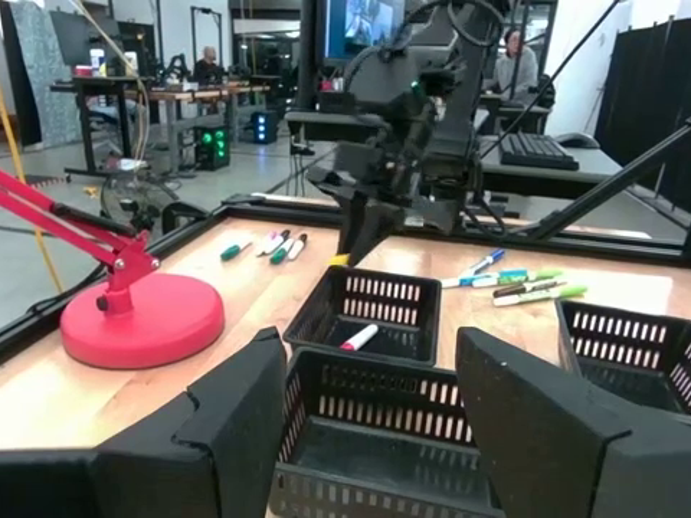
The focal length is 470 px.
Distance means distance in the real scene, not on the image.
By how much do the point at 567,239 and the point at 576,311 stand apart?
322 millimetres

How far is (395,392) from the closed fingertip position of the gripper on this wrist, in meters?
0.235

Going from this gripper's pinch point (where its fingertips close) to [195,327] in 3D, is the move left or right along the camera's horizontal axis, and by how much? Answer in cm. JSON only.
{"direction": "left", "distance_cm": 14.0}

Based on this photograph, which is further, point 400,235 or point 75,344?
point 400,235

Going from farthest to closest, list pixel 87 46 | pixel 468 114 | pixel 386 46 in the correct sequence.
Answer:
pixel 87 46
pixel 468 114
pixel 386 46

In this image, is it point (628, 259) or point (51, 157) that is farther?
point (51, 157)

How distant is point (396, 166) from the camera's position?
19.75 inches

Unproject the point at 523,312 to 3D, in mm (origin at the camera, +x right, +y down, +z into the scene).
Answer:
(198, 60, 528)

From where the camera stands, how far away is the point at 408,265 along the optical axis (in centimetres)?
64.3

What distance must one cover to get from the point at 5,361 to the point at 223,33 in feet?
13.768

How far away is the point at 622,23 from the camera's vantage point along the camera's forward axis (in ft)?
13.093

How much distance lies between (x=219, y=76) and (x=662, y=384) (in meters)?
4.025

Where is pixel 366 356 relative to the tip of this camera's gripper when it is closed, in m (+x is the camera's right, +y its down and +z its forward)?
(0.009, 0.048, 0.220)

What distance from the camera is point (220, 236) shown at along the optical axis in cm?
71.1

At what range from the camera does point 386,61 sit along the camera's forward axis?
0.469m

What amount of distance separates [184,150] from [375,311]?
368.2cm

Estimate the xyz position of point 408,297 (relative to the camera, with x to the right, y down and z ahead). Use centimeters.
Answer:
(6.4, 3.9, 48.3)

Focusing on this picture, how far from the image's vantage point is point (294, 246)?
0.682 metres

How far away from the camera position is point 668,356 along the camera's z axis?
420 millimetres

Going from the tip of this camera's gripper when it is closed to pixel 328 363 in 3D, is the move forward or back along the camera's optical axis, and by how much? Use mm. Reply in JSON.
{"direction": "forward", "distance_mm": 222}

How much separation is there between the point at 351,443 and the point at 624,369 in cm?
27.2

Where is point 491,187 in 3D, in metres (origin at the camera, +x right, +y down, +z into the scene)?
(0.309, -0.151, 1.006)

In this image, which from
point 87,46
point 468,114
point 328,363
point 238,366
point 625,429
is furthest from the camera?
point 87,46

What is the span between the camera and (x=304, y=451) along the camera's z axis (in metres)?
0.319

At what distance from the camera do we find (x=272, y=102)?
172.57 inches

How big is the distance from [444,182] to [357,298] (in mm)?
318

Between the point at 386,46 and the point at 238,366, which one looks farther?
the point at 386,46
